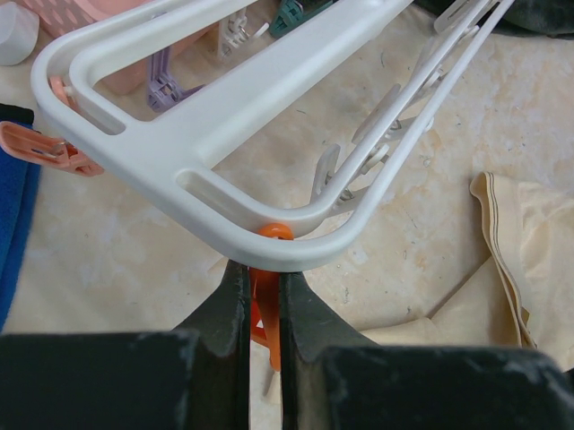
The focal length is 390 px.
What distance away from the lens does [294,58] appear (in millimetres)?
164

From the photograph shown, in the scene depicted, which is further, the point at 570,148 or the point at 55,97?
the point at 570,148

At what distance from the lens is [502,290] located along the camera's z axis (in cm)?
32.7

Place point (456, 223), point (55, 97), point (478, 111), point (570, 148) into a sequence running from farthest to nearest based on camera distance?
1. point (570, 148)
2. point (478, 111)
3. point (456, 223)
4. point (55, 97)

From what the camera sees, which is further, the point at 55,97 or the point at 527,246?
the point at 527,246

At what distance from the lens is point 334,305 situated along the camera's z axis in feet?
0.917

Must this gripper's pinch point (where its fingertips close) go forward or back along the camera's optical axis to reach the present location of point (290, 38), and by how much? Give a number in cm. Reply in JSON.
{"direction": "forward", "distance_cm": 2.3}

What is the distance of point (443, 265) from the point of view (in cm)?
32.0

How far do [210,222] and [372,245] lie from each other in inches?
8.31

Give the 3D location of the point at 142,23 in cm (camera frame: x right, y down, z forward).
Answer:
(-5.6, -7.5, 14.7)

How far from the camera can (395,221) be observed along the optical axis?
1.031 feet

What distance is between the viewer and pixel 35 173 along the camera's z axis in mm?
225

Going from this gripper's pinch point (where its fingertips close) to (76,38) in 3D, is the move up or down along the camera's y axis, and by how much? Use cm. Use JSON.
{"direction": "up", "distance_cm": 8.0}

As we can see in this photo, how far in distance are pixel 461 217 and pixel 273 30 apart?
22.0 cm

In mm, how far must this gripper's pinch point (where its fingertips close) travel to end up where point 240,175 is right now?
140

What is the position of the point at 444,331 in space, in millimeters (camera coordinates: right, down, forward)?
(120, 89, 300)

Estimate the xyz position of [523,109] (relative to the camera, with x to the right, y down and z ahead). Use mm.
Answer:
(238, -106, 398)

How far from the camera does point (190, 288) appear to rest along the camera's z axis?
0.248 m

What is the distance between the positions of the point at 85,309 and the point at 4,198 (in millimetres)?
77

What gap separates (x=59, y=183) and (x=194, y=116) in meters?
0.152

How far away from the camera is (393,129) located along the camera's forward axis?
0.166m

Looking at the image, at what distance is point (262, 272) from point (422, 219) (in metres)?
0.237

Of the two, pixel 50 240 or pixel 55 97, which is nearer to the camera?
pixel 55 97

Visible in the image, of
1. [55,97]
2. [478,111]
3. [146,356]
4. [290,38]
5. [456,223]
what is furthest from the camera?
[478,111]

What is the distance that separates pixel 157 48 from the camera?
0.155 meters

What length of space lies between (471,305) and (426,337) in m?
0.056

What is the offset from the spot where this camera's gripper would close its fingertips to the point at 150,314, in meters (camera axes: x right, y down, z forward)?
(-0.078, 0.043, 0.087)
